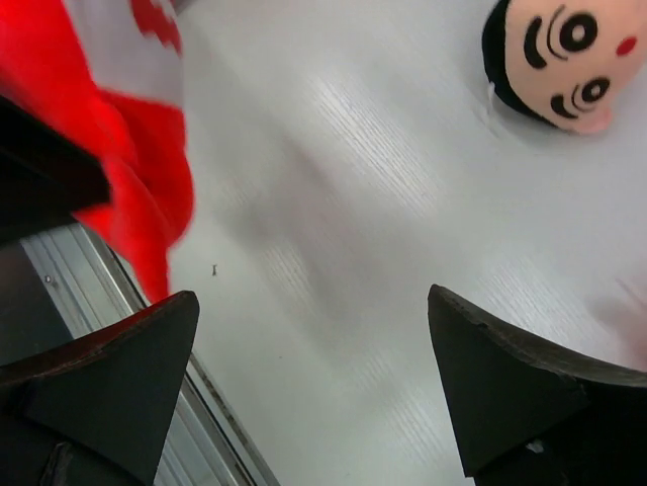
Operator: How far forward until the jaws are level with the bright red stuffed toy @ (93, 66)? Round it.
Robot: About 10 cm, forward only.
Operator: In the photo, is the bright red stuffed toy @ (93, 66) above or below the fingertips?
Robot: The bright red stuffed toy @ (93, 66) appears above the fingertips in the photo.
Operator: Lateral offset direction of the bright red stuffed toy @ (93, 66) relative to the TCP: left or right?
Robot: Left, I think.
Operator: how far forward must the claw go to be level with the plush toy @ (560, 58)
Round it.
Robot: About 17 cm.
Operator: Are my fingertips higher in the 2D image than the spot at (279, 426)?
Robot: Yes.
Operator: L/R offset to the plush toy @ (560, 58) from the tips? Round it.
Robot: 16 cm to the right or so.
